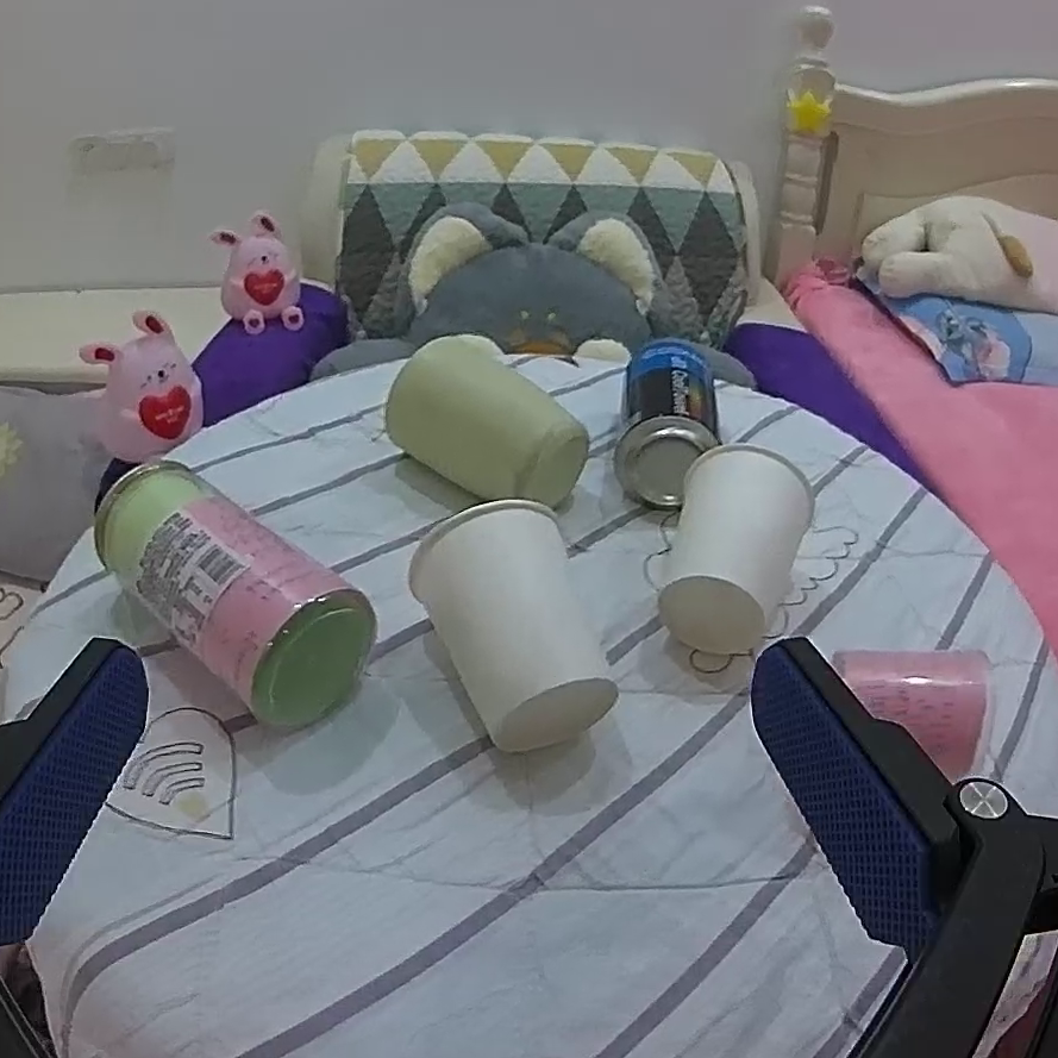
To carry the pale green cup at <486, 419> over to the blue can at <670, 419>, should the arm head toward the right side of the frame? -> Yes.
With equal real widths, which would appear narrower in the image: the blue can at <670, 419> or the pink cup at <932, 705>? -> The blue can.
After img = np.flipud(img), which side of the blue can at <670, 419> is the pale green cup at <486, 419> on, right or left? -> Left.
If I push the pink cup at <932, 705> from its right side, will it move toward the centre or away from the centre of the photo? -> Toward the centre.
